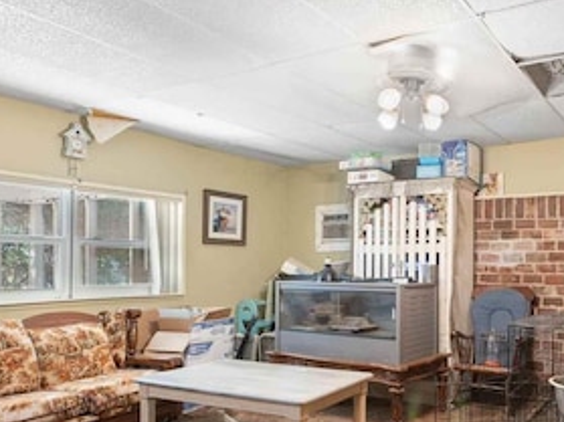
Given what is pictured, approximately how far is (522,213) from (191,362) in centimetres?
284

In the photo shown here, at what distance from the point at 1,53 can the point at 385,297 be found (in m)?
2.65

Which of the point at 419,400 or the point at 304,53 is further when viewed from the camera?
the point at 419,400

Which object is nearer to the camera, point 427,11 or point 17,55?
point 427,11

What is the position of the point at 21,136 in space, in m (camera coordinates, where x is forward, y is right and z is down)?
(4.20, -1.64, -0.46)

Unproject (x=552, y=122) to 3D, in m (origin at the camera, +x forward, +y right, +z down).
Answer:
(3.56, 1.96, -0.66)

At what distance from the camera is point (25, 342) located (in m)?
3.75

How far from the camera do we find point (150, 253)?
15.9 feet

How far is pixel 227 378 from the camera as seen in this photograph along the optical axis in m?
3.31

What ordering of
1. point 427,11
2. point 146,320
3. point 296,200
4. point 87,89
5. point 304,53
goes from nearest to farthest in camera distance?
point 427,11 < point 304,53 < point 87,89 < point 146,320 < point 296,200

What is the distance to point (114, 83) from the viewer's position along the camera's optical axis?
3631 millimetres

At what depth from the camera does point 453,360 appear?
13.2 ft

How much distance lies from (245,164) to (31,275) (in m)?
2.07

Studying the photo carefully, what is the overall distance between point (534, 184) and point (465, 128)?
815mm

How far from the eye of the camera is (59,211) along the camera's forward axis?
441 cm

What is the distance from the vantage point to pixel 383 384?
12.0 feet

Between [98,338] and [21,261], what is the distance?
0.74 meters

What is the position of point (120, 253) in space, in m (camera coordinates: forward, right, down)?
(4.72, -1.21, 0.37)

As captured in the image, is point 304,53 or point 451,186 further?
point 451,186

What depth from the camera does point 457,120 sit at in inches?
145

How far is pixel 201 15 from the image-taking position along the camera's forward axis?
8.32ft

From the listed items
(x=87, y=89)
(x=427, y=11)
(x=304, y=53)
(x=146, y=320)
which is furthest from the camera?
(x=146, y=320)

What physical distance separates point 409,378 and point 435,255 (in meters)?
1.06
